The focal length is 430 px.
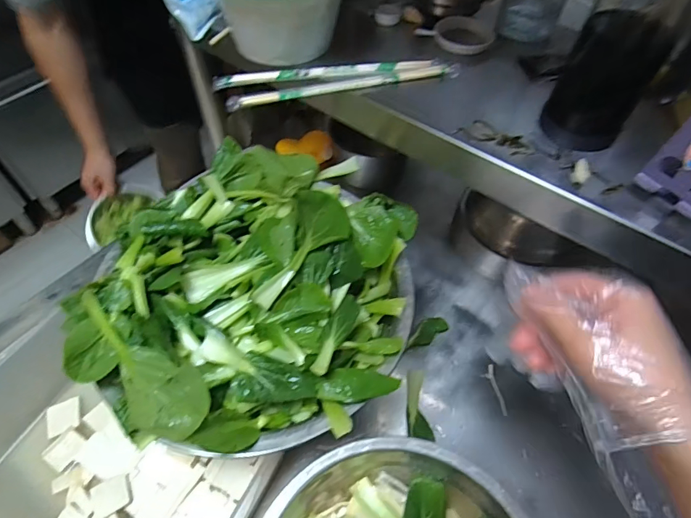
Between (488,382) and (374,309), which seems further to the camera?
(488,382)

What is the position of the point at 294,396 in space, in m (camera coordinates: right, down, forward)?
(-0.041, 0.110, 0.346)

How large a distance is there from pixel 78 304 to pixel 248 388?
180mm

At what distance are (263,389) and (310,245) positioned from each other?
138mm

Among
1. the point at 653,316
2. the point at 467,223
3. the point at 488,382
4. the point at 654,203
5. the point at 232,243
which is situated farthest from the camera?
the point at 467,223

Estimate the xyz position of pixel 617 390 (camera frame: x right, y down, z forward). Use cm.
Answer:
(15.2, 7.4, 24.3)

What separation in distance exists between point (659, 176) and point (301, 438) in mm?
359

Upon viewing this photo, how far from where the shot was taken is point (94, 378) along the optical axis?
34.9 cm

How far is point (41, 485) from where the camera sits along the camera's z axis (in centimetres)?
48.3

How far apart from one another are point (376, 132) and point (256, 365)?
0.319 meters

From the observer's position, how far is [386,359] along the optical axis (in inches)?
14.69

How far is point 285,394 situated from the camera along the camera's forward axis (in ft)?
1.128

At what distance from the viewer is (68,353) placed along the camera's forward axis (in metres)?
0.338

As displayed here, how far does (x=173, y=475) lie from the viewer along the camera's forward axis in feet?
1.502

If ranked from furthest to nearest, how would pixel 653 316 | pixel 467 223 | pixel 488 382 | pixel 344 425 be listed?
pixel 467 223 → pixel 488 382 → pixel 344 425 → pixel 653 316

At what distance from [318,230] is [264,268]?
6.6cm

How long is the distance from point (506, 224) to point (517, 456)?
1.017ft

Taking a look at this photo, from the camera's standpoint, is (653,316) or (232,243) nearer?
(653,316)

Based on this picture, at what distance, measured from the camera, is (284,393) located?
34.3 centimetres

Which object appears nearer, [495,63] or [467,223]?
[495,63]

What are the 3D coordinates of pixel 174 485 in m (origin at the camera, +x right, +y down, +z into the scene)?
(-0.182, 0.240, 0.454)

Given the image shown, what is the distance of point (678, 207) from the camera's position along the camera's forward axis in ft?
1.154

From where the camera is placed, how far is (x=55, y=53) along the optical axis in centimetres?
81.1
